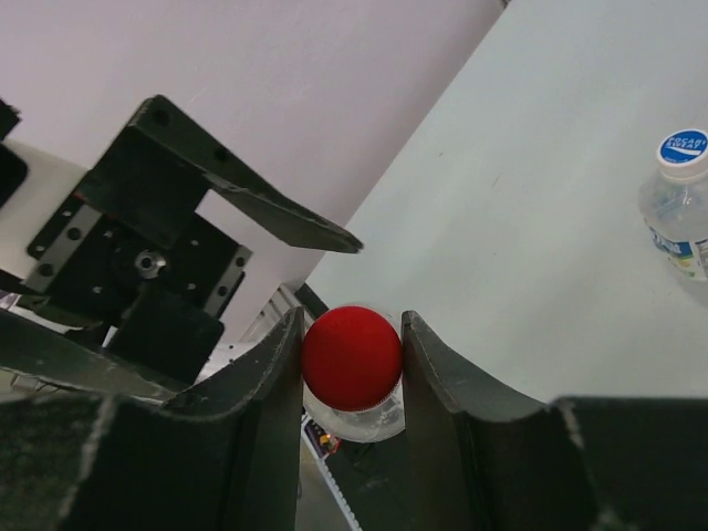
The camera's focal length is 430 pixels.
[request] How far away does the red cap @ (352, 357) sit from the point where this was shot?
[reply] roughly 0.126 m
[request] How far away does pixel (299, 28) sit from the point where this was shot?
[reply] roughly 0.693 m
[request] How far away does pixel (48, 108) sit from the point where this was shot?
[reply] roughly 0.583 m
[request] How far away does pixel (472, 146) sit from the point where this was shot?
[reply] roughly 0.688 m
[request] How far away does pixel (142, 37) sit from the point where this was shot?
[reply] roughly 0.600 m
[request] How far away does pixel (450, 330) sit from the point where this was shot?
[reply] roughly 0.559 m
